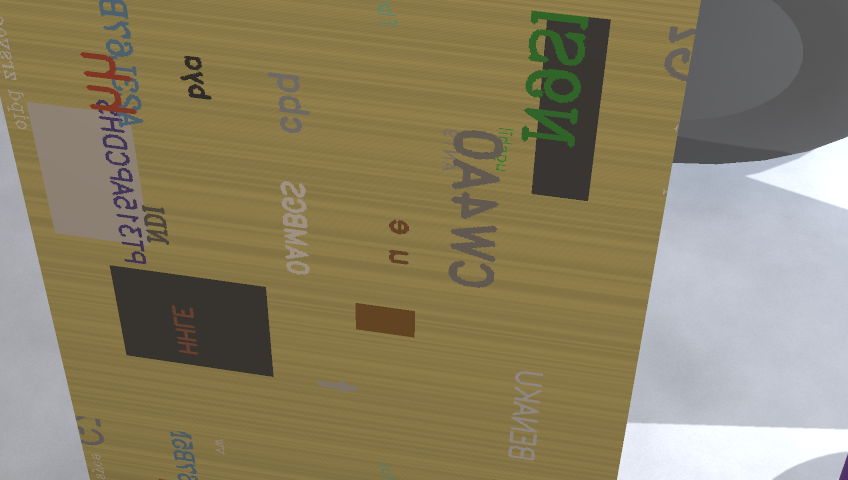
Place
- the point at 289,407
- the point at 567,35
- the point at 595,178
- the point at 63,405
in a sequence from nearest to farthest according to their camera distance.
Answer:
the point at 567,35
the point at 595,178
the point at 289,407
the point at 63,405

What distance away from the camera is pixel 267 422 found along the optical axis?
460 mm

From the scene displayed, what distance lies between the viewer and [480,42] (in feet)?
1.132

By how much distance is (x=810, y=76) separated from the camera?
28.36 inches

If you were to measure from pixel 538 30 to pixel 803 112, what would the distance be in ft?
1.262

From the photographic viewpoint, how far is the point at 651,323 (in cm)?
59.5

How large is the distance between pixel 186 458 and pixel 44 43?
17.1 cm

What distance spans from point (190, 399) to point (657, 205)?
17.7cm

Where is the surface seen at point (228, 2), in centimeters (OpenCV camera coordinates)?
(-4.9, -6.0, 35.1)

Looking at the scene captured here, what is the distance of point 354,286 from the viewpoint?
41.0 cm

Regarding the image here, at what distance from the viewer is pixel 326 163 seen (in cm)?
38.1

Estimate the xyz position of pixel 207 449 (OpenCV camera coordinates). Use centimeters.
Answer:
(-7.4, 7.2, 47.6)

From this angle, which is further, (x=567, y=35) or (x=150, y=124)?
(x=150, y=124)

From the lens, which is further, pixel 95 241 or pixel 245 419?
pixel 245 419

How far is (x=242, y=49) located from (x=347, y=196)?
0.053 m

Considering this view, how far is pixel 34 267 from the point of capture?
61.5 cm

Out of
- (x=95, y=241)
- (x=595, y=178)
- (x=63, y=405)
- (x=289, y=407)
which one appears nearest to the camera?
(x=595, y=178)

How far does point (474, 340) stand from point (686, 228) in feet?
0.821

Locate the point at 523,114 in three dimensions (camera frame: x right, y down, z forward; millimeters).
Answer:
(26, -32, 358)

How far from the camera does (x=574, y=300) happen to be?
39.8cm

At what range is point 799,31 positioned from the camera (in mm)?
755

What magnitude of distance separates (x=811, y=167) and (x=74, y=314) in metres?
0.384

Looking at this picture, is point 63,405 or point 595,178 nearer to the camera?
point 595,178
